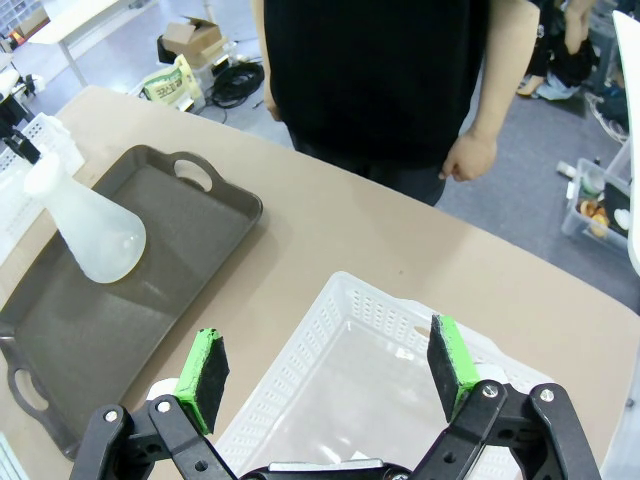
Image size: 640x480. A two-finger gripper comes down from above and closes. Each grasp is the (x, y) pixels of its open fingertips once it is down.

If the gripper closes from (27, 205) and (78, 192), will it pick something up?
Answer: Yes

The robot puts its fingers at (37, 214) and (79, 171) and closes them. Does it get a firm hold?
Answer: Yes

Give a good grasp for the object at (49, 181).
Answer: [[37, 218], [82, 167]]

